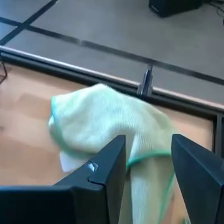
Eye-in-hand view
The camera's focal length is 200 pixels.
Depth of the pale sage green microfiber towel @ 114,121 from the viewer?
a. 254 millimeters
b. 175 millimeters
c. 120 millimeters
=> a
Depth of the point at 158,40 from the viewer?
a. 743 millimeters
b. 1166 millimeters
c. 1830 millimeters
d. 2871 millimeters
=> c
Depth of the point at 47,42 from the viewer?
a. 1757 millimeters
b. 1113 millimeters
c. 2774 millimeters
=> a
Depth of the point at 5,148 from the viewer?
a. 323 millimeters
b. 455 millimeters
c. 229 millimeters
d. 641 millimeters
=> a
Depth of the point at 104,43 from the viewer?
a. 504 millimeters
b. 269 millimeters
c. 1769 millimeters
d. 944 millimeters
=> c
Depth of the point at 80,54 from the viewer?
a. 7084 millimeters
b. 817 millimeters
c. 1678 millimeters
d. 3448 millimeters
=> c
